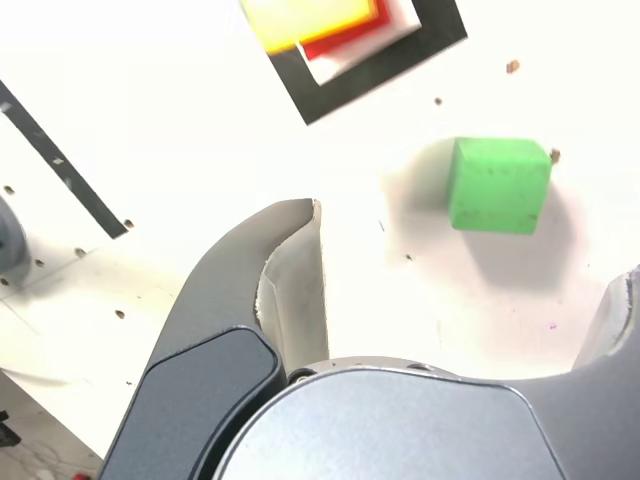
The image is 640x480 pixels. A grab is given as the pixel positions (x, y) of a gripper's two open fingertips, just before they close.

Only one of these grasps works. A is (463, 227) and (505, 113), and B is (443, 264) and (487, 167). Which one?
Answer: A

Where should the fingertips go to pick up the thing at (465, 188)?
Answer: [[430, 173], [551, 178]]

